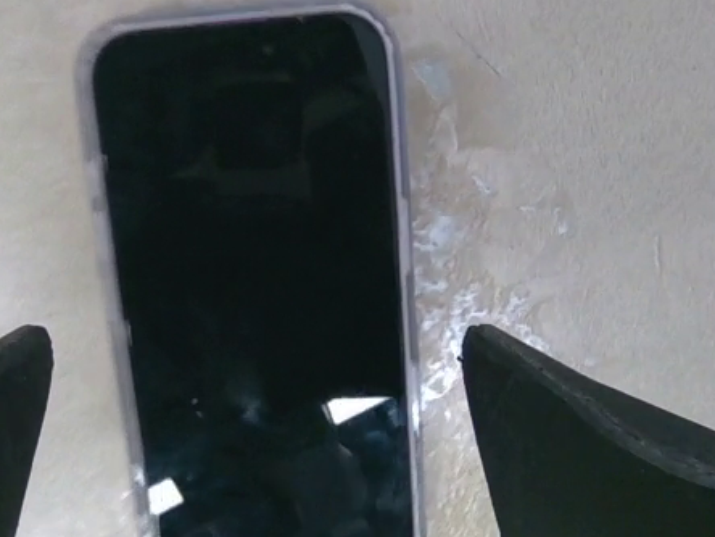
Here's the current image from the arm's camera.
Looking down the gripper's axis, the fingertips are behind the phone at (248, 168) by 4.9 cm.
